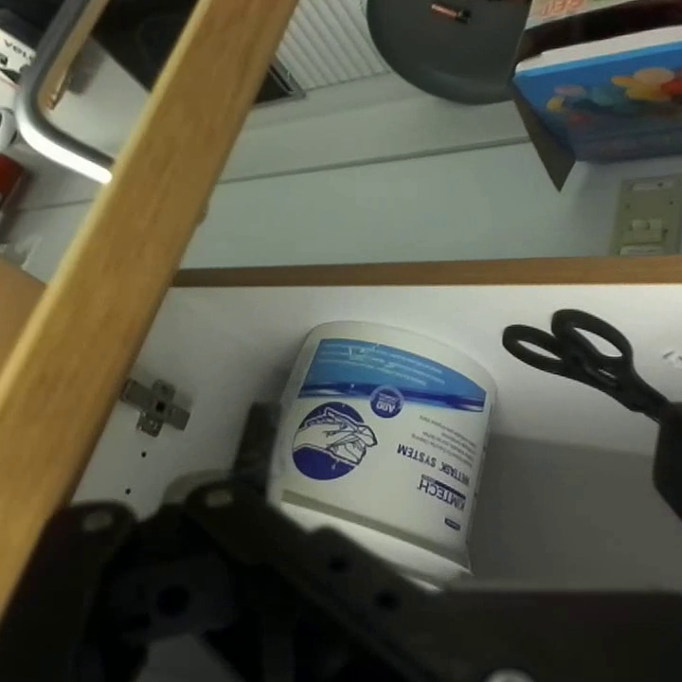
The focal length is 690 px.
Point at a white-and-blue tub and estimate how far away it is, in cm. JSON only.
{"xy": [388, 444], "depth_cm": 46.7}
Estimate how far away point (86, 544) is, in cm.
10.2
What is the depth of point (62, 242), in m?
1.540
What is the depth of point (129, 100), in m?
1.360
